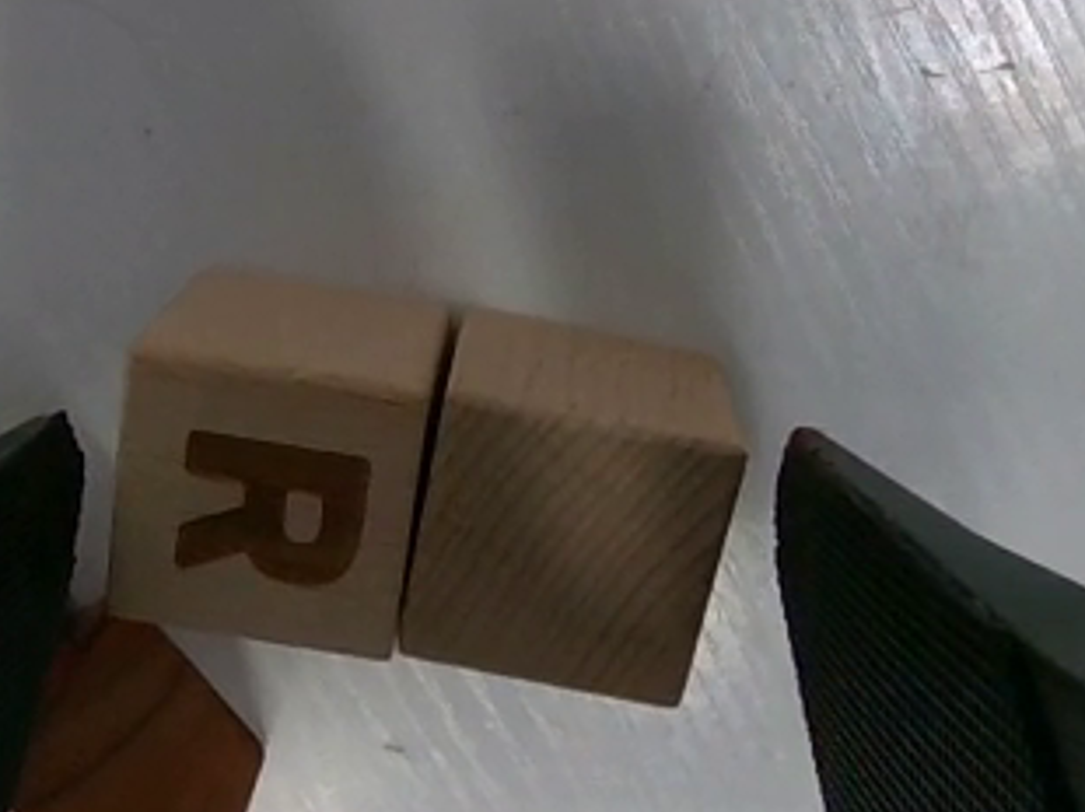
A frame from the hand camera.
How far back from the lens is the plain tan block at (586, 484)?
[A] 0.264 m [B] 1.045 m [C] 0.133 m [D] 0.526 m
C
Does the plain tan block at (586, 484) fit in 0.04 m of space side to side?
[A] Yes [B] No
A
